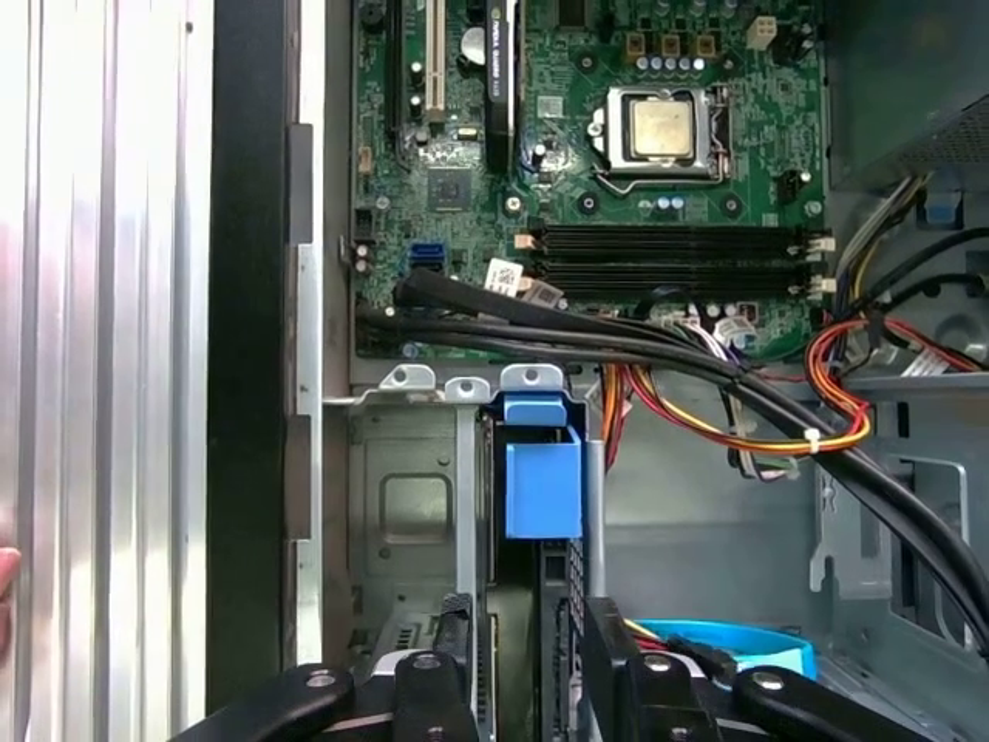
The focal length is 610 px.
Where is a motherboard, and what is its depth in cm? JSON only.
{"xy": [612, 158], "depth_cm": 30.9}
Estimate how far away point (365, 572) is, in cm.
31.4
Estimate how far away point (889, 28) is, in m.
0.279
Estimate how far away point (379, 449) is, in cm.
31.7
